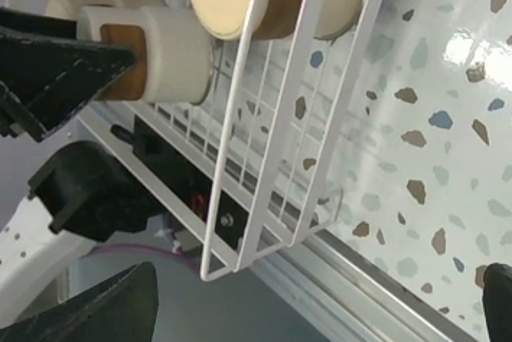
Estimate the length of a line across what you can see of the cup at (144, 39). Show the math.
Actual size: about 6.7 cm
Edge pixels: (144, 6), (144, 100)
Apparent size = 100 - 6 = 94 px
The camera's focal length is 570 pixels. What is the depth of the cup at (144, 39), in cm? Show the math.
Distance = focal length * actual size / apparent size = 570 * 6.7 / 94 = 40.6 cm
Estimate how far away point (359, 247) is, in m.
0.472
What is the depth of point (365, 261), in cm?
47.2
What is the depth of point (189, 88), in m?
0.432
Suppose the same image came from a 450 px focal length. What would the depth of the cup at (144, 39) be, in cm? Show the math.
Distance = focal length * actual size / apparent size = 450 * 6.7 / 94 = 32.1 cm
